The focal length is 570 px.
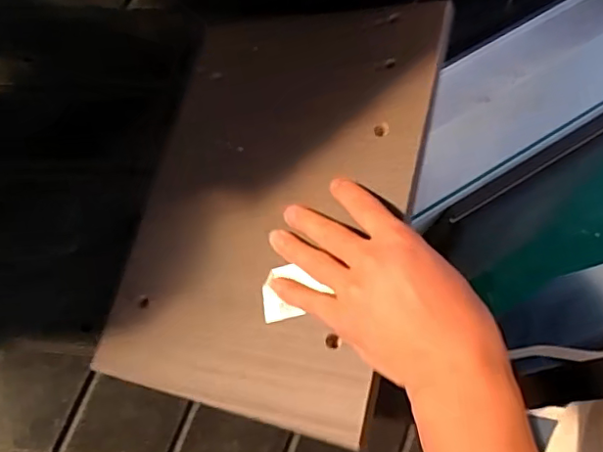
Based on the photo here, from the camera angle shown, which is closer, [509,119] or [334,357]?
[334,357]

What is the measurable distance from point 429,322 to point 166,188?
0.287 metres

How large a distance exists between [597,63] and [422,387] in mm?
561

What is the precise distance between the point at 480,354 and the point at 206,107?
1.099ft

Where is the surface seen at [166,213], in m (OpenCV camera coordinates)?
(-0.123, -0.011, 0.511)

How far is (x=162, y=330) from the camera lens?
45.2 cm

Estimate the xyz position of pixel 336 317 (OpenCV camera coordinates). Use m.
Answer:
(0.023, 0.060, 0.375)

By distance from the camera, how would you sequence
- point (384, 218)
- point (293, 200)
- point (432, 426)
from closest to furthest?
point (432, 426)
point (384, 218)
point (293, 200)

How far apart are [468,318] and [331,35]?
302mm

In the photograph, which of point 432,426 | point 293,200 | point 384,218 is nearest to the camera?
point 432,426

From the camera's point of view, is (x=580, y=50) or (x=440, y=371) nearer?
(x=440, y=371)

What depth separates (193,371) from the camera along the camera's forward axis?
42.5cm

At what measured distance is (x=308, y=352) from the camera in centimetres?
39.8

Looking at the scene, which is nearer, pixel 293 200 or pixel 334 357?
pixel 334 357

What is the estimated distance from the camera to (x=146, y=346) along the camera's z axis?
448mm

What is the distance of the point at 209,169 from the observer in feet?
1.645

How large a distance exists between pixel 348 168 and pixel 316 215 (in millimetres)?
52

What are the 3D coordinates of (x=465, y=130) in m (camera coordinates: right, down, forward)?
(0.185, -0.108, 0.645)

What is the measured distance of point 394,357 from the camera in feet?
1.110

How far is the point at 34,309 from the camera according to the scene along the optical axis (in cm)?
50.6

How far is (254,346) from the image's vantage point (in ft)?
1.365

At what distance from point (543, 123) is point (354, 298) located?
529 mm

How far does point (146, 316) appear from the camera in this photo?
1.539ft
